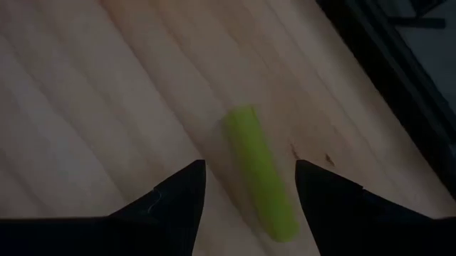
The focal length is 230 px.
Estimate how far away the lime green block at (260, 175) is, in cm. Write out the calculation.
Physical size ≈ 8.9 cm
Opposite edges: (235, 109), (286, 241)
Size in the image = sqrt((286 - 235)^2 + (241 - 109)^2) = 142 px
Distance from the camera = focal length * physical size / size in the image = 230 * 8.9 / 142 = 14.4 cm
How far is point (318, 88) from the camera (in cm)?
16.8
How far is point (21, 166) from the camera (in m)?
0.132
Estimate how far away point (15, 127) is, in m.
0.134
